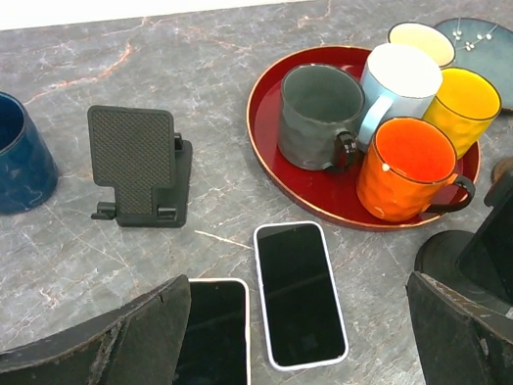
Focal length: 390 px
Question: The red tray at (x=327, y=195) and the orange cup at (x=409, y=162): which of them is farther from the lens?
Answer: the red tray

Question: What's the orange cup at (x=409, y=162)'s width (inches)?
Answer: approx. 4.0 inches

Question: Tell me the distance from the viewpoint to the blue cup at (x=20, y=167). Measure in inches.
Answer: approx. 13.5 inches

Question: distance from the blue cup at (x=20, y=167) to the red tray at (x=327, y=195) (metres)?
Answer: approx. 0.302 metres

